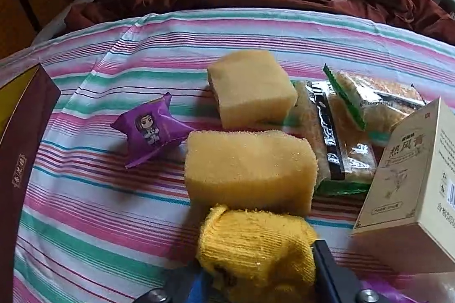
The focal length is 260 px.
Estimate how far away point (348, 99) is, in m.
0.17
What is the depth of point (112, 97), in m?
0.23
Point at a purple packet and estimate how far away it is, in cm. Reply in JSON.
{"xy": [150, 128], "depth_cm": 16.2}
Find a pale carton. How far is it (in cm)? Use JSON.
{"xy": [415, 218], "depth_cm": 9.6}
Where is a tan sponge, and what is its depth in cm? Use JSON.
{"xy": [268, 169], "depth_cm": 11.8}
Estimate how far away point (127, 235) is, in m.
0.16
